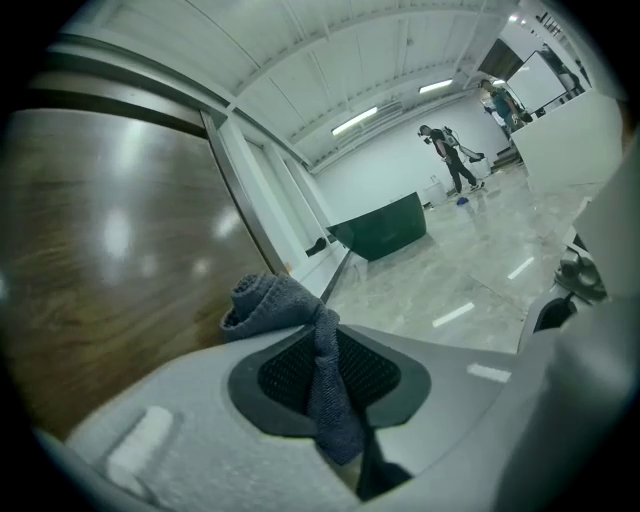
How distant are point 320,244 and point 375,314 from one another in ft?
4.848

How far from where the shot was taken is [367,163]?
354.4cm

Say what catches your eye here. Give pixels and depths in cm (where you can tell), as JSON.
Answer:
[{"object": "dark green panel", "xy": [380, 229], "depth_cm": 164.8}, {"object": "cloth", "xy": [275, 305], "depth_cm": 9.5}, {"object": "door", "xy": [101, 251]}]

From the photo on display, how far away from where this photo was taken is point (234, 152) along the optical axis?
1.284 m

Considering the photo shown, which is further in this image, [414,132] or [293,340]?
[414,132]

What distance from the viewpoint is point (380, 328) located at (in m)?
0.669

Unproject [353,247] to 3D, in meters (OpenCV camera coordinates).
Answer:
(0.413, -0.064, 1.923)

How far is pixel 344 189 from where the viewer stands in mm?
3843

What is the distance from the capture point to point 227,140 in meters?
1.281

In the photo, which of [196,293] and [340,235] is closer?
[196,293]

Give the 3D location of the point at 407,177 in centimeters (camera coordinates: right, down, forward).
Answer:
(219.2, -191.9, 330.6)

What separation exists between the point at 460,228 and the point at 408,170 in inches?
116.86

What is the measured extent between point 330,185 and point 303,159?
39.49 inches

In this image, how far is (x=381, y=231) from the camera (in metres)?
1.654

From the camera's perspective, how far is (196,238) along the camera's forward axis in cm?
7.9

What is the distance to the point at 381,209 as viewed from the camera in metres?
1.566

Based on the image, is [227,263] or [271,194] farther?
[271,194]

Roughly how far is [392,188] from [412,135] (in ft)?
5.381
